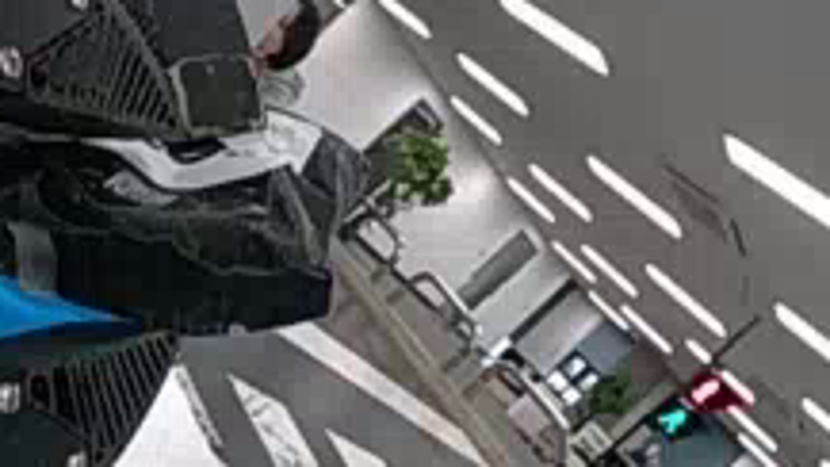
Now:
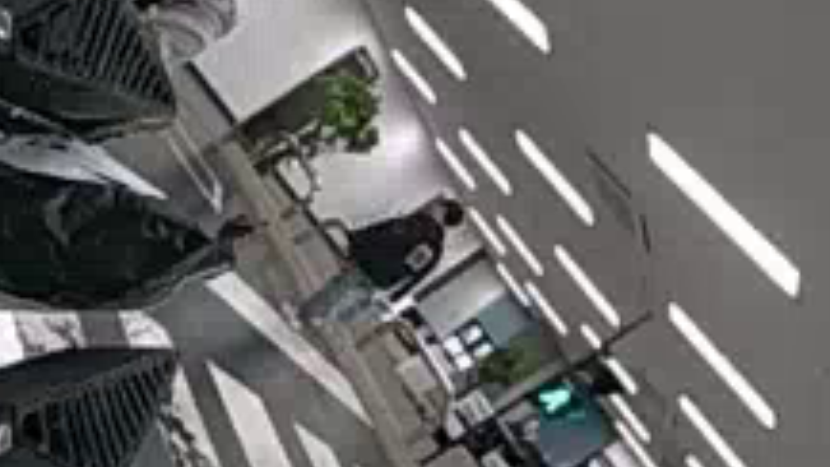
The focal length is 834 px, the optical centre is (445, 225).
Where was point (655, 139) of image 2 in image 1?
[733, 141]
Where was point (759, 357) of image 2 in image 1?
out of view
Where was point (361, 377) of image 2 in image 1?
[474, 425]
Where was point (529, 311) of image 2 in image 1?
[630, 335]
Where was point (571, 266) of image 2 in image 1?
[666, 282]
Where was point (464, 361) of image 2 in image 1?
[572, 395]
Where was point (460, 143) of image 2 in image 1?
[532, 178]
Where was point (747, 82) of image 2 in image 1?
[819, 68]
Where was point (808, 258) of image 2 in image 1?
out of view
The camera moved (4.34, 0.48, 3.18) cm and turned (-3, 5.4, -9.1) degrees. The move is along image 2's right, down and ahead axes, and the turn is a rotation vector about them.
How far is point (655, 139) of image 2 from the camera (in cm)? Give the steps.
Same point in image 1: (733, 141)
Lens distortion: small
Corrected for the turn = (733, 141) rotated by (3, -5.4, 9.1) degrees = (662, 139)
Disparity in x = 662 - 655 = 7 px, too small to triangulate
Estimated depth: about 472.8 cm
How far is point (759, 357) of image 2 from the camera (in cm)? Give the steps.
Same point in image 1: out of view, so can't triangulate
Estimated depth: about 555.1 cm
